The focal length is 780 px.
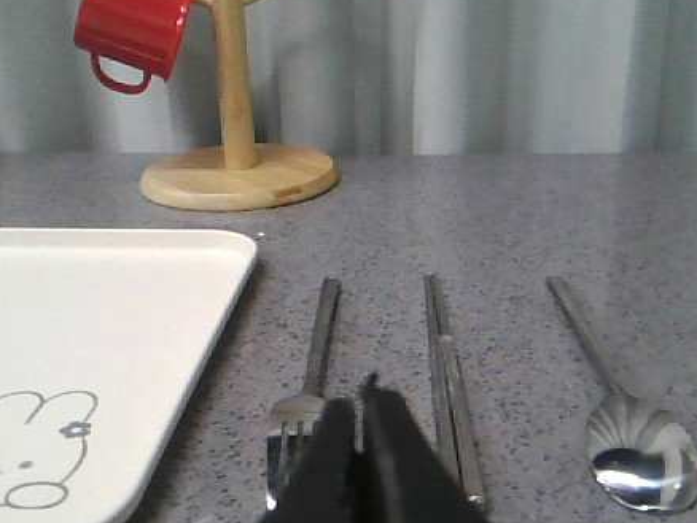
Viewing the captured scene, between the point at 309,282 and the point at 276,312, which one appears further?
the point at 309,282

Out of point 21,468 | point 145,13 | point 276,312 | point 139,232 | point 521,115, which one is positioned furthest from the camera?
point 521,115

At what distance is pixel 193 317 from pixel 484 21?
1.233 ft

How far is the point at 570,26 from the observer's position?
623 millimetres

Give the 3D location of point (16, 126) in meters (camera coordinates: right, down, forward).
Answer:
(-0.297, -0.121, 0.703)

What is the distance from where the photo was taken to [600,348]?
0.345 metres

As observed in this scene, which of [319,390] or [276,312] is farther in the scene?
[276,312]

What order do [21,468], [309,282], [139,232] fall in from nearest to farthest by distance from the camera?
1. [21,468]
2. [309,282]
3. [139,232]

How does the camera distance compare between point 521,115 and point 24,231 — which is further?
point 521,115

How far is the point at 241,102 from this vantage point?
0.575 metres

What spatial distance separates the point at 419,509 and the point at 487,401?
23.9 centimetres

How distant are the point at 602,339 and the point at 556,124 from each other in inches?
13.23

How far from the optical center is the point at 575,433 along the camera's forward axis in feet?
0.964

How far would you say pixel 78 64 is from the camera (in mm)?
687

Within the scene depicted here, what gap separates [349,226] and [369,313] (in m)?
0.125

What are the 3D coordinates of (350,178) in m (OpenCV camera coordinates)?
(0.002, -0.064, 0.602)

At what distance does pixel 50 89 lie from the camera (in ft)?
2.289

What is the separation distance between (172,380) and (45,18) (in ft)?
1.539

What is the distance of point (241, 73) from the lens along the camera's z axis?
1.860 ft

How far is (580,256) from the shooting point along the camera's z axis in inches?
17.67

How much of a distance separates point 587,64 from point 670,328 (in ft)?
1.074

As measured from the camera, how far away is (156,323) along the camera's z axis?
0.379m

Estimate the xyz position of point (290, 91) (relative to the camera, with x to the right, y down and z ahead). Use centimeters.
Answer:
(-4.9, -14.4, 66.0)
